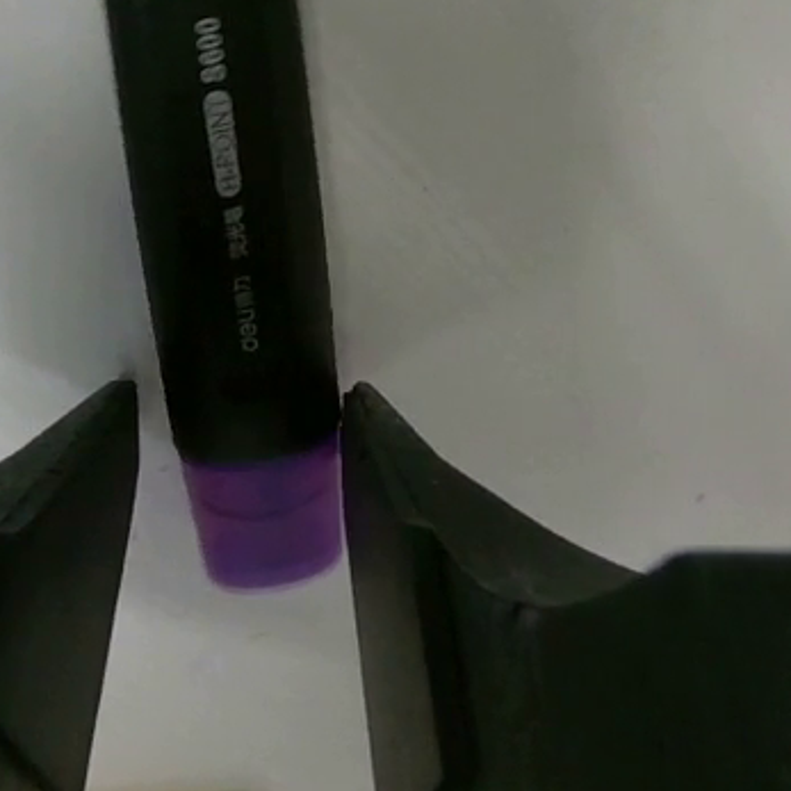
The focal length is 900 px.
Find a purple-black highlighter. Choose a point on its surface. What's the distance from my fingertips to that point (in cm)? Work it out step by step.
Where the fingertips would meet: pixel (235, 398), depth ≈ 14.9 cm
Purple-black highlighter: pixel (201, 28), depth ≈ 10.6 cm
Forward = object depth − fingertip depth = 10.6 − 14.9 = -4.3 cm
Right of the fingertips ≈ -0.2 cm
Down from the fingertips ≈ -4.9 cm
Straight-line distance = √(forward² + right² + down²) = √((-4.3)² + (-0.2)² + (-4.9)²) = 6.5 cm
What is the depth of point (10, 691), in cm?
7.7
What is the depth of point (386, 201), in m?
0.135
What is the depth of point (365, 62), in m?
0.122
